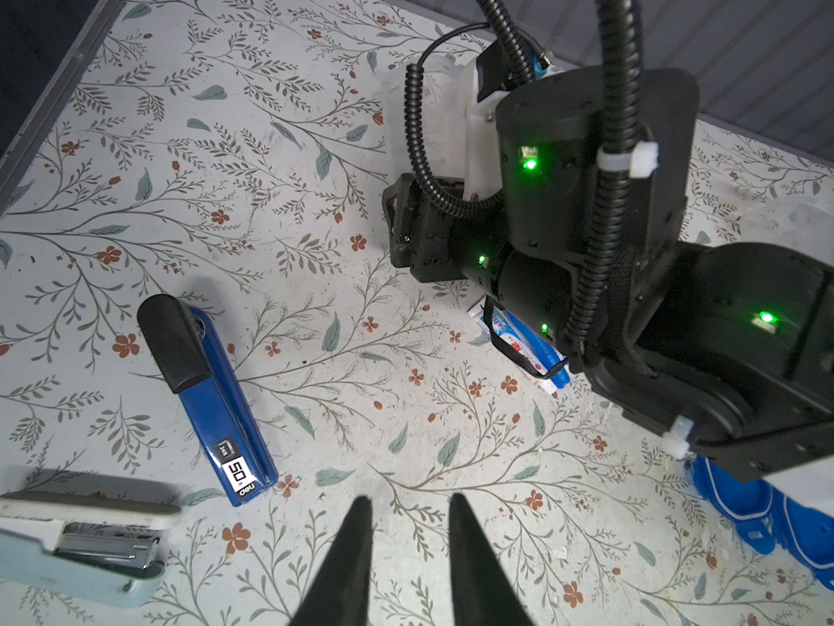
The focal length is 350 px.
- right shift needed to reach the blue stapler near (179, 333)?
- no
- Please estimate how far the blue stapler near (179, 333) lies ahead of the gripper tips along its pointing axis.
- about 14.3 cm
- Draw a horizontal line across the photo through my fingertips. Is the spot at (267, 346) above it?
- yes
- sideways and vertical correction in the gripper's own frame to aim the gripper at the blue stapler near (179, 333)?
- left 15.3 cm / down 3.0 cm
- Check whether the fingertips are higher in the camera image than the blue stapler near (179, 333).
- no
